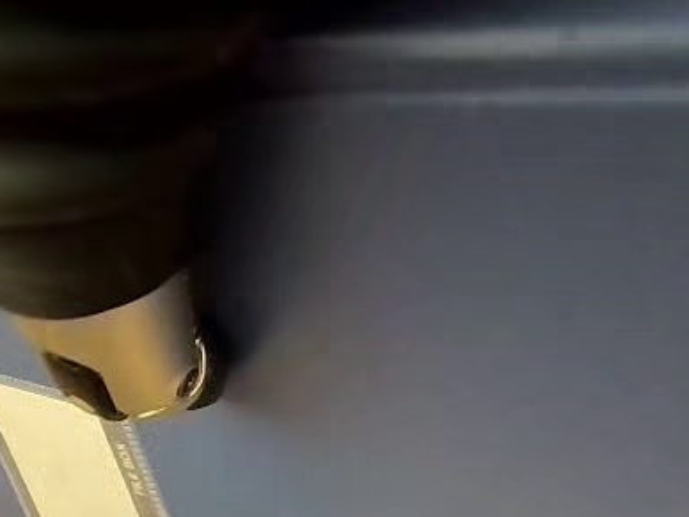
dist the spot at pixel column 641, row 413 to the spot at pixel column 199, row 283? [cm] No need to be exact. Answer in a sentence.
It's about 7 cm.
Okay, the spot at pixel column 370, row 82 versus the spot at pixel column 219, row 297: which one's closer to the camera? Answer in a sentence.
The spot at pixel column 370, row 82 sits closer.
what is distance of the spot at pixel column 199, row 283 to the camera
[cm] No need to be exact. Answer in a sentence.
The camera is 9 cm from the spot at pixel column 199, row 283.
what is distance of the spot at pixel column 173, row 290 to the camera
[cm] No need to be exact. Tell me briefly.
Close to 8 cm.
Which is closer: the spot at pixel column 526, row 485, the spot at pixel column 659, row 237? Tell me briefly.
Should be the spot at pixel column 659, row 237.
